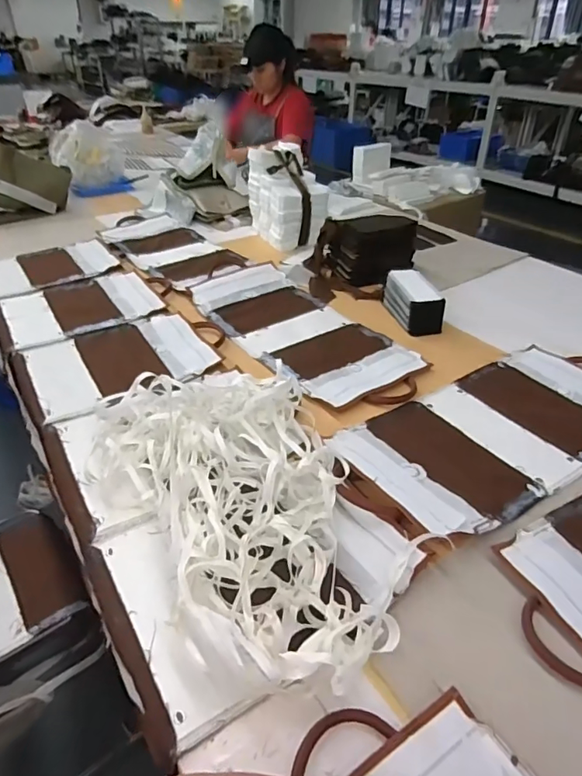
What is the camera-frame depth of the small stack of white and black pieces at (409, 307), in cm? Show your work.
Edges: (388, 273), (440, 333)
Real span parallel to the image plane ≈ 16.7 cm
Apparent span = √((440 − 388)² + (333 − 273)²) = 79 px
Focal length ≈ 500 px
Distance from the camera = focal length × real span ÷ apparent span = 500 × 16.7 ÷ 79 = 105.7 cm
